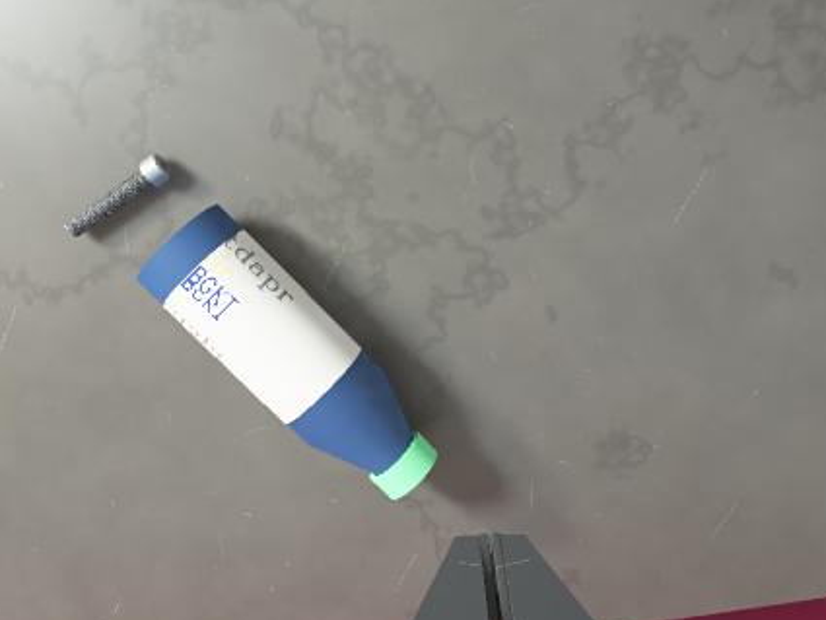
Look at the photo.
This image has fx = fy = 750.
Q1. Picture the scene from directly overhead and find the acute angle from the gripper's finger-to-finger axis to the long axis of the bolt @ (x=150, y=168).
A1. 31 deg

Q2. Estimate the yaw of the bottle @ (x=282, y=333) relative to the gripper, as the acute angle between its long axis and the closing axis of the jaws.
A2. 49 deg

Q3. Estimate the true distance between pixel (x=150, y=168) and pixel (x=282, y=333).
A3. 9.4 centimeters

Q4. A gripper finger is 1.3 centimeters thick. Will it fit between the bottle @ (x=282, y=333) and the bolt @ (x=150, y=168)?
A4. yes

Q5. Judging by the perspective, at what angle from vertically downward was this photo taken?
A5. 14 deg

